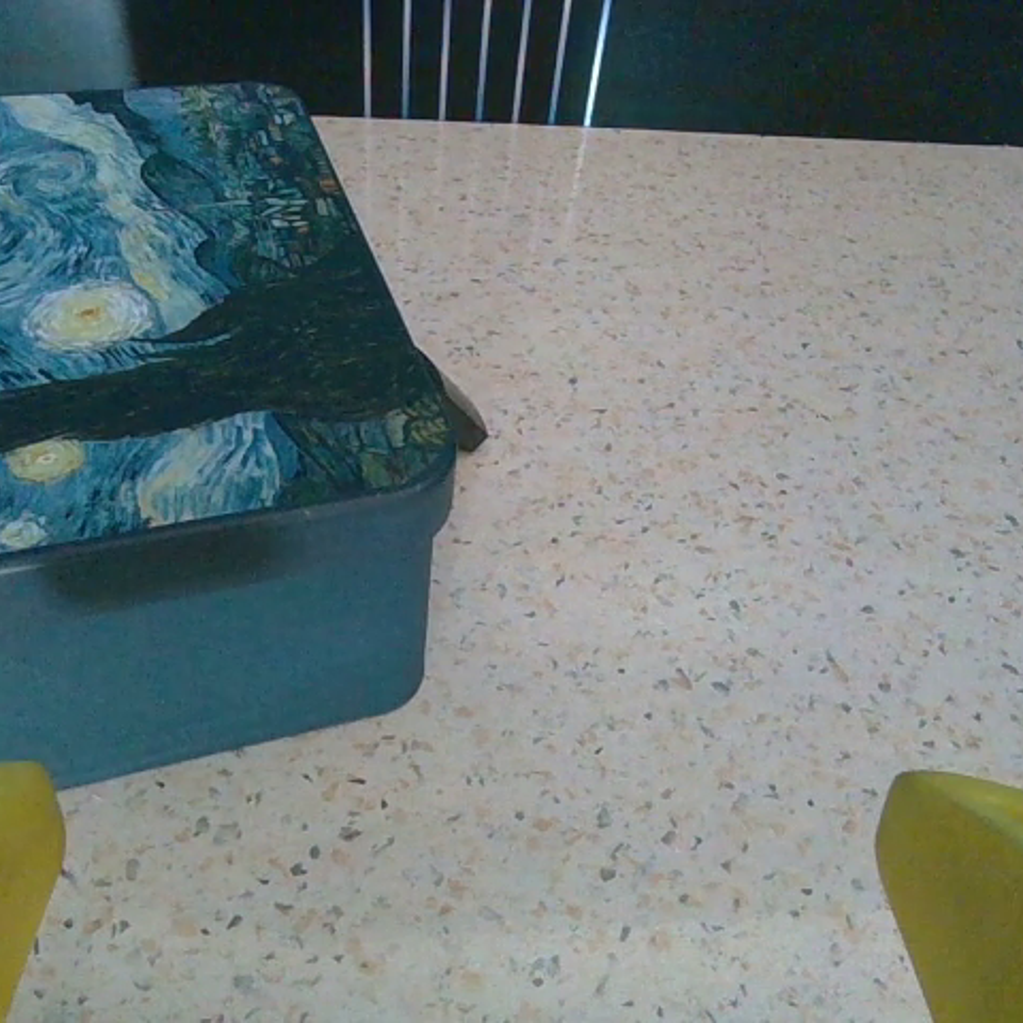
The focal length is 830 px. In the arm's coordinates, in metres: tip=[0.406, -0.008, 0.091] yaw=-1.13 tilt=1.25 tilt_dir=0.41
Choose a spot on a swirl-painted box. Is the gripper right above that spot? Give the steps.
Swirl-painted box: at (94, 427)
Spot straight below the gripper: (429, 1006)
Error right in the picture ≈ -0.063 m
Error up in the picture ≈ 0.066 m
Picture right, in the arm's axes = (cos(yaw), sin(yaw)) = (cos(-1.13), sin(-1.13)) = (0.427, -0.904)
Picture up, in the arm's axes = (-sin(yaw), cos(yaw)) = (0.904, 0.427)
Move = error right × picture right + error up × picture up = -0.063 × (0.427, -0.904) + 0.066 × (0.904, 0.427) = (0.033, 0.085) m
Target = tip + move = (0.406, -0.008) + (0.033, 0.085) = (0.439, 0.077) m
Distance to move = √(0.033² + 0.085²) = 0.091 m
Lined up (within 0.02 m)? 0.091 ≥ 0.02, so no
